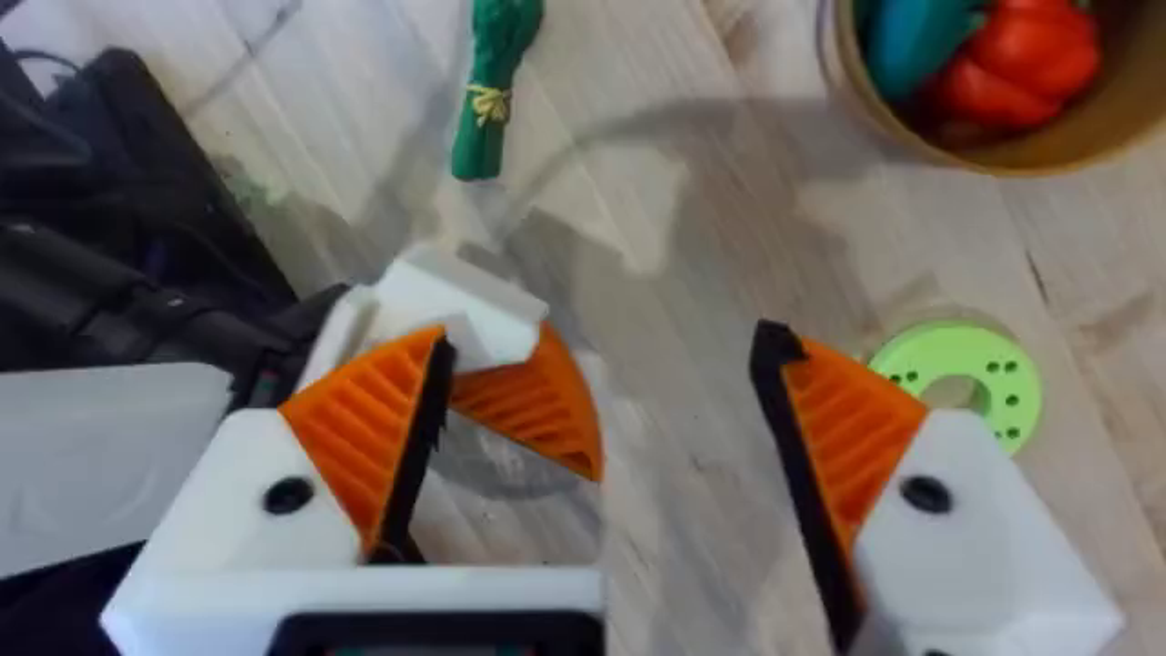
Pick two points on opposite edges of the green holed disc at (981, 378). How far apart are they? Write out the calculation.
Real size ≈ 8.1 cm
Endpoints: (904, 331), (1039, 414)
Apparent size = √((1039 − 904)² + (414 − 331)²) = 158 px
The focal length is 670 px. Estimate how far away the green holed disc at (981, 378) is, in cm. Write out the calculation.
Depth = focal length × real size ÷ apparent size = 670 × 8.1 ÷ 158 = 34.3 cm
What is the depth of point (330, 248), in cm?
40.0
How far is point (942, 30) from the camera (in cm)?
24.1
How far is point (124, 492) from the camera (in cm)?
19.4
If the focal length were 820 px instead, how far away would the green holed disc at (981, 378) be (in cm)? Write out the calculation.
Depth = focal length × real size ÷ apparent size = 820 × 8.1 ÷ 158 = 42.0 cm
